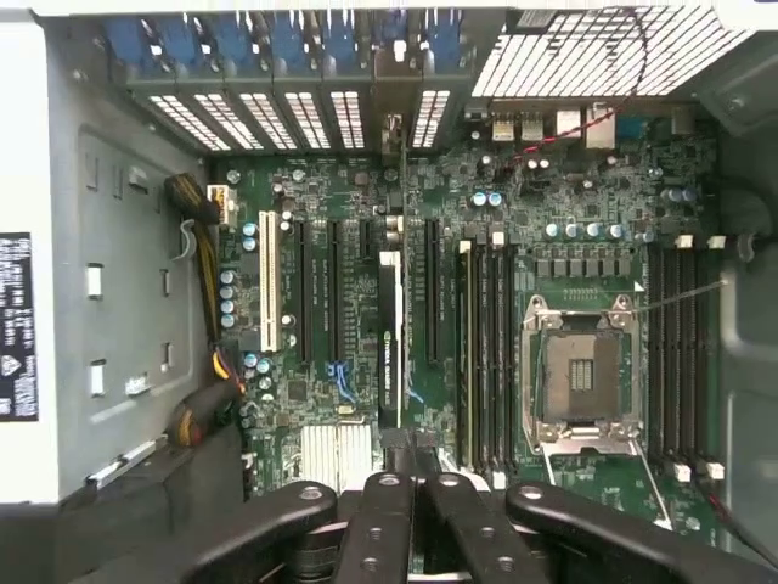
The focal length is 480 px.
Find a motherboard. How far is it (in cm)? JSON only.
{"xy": [490, 297], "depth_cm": 30.4}
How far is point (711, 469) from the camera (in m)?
0.292
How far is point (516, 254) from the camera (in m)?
0.304
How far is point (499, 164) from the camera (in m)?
0.303
